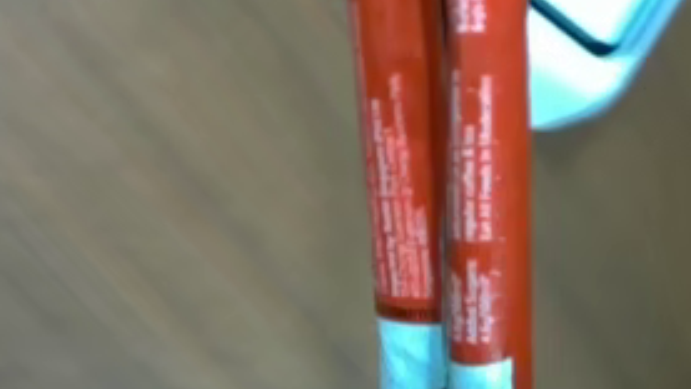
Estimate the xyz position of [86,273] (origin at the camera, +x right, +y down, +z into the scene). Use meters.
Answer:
(-0.089, 0.027, 0.306)

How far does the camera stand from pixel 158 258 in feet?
1.035

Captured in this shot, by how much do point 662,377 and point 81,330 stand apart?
291 millimetres

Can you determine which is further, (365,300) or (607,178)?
(607,178)

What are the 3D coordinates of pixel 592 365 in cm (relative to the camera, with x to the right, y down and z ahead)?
(12.6, 8.7, 40.1)

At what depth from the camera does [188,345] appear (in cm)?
32.1

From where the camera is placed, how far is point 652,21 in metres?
0.321

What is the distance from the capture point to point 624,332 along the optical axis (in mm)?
410

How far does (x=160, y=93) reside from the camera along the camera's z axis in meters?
0.314

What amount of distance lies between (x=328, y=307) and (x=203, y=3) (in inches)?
5.17

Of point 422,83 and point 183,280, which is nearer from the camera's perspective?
point 422,83

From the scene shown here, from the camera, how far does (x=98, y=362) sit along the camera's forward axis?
1.012 ft

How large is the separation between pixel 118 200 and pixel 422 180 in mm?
242

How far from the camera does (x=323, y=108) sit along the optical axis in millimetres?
340

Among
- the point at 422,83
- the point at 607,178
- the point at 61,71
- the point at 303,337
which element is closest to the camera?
the point at 422,83

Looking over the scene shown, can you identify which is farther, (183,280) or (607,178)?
(607,178)

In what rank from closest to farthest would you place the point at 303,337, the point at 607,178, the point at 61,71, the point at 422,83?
the point at 422,83 → the point at 61,71 → the point at 303,337 → the point at 607,178

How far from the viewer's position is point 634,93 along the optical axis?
410mm

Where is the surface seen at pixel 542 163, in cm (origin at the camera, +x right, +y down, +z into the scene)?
(9.7, -1.5, 38.7)

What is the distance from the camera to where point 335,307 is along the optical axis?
344 millimetres

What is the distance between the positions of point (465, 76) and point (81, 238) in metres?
0.250

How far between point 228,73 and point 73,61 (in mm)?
55

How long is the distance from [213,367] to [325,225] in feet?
0.228
